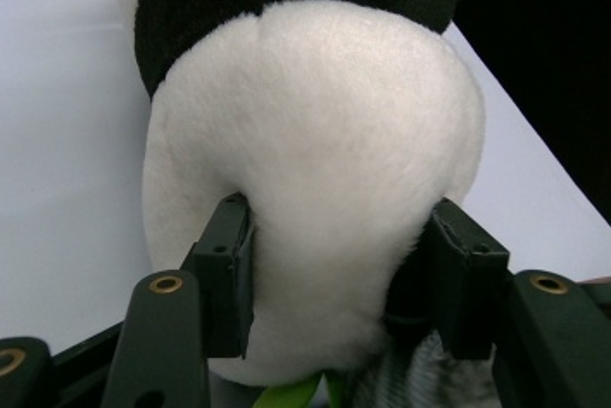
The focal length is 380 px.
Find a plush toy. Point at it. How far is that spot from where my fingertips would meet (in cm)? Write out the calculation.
Where the fingertips would meet: pixel (332, 225), depth ≈ 11.4 cm
Plush toy: pixel (316, 114), depth ≈ 8.7 cm
Ahead = object depth - fingertip depth = 8.7 - 11.4 = -2.7 cm
Right of the fingertips ≈ -0.6 cm
Down from the fingertips ≈ -2.7 cm
Straight-line distance = √(ahead² + right² + down²) = √((-2.7)² + (-0.6)² + (-2.7)²) = 3.9 cm
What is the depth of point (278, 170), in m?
0.09
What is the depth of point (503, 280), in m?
0.07
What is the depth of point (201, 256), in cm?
7.3
